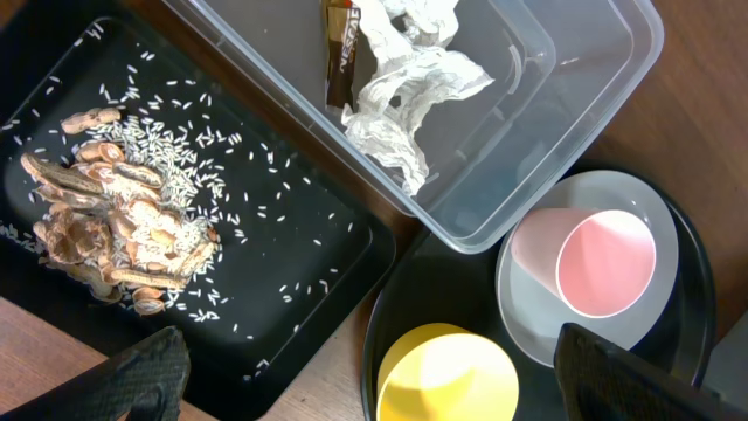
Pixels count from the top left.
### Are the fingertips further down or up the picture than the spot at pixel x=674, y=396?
up

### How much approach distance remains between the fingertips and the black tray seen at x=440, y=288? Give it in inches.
7.9 in

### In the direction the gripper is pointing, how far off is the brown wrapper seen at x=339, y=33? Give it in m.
0.207 m

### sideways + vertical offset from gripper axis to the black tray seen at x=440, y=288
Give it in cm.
5.6 cm right, then 13.5 cm down

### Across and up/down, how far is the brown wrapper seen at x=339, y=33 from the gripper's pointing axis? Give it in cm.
2.4 cm left, then 6.8 cm up

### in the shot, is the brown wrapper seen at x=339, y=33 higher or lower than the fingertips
higher

